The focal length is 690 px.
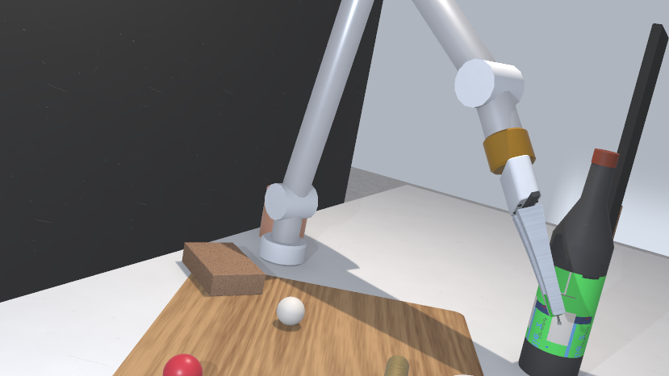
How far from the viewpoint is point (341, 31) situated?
39.59 inches

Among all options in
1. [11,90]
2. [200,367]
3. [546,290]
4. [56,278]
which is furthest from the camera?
[56,278]

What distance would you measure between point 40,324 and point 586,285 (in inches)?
25.57

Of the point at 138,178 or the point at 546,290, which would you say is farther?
the point at 138,178

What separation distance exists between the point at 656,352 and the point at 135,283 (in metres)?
0.784

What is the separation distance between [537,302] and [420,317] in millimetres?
189

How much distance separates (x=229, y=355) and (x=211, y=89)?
0.703m

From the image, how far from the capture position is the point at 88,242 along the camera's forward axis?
1184mm

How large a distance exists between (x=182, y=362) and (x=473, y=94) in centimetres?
46.1

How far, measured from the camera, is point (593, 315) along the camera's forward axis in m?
0.870

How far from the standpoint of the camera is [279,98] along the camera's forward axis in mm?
1598

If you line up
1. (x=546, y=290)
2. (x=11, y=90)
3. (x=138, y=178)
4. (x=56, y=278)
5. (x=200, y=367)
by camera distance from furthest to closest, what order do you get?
(x=138, y=178) → (x=56, y=278) → (x=11, y=90) → (x=546, y=290) → (x=200, y=367)

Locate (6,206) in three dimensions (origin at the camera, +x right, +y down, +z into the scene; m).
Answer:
(-0.486, 0.028, 1.017)

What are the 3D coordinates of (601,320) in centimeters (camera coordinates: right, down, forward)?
(44.5, 22.1, 114.6)

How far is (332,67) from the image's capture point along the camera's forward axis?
1025 millimetres

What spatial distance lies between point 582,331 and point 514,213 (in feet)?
0.585

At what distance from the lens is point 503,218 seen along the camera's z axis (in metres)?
1.763

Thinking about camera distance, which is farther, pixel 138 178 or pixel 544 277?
pixel 138 178

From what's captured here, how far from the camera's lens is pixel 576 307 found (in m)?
0.853

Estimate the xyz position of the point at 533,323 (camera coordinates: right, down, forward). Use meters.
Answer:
(0.258, 0.176, 0.890)

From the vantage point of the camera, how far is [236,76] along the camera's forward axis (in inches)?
56.30

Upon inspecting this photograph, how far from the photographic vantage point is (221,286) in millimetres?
949
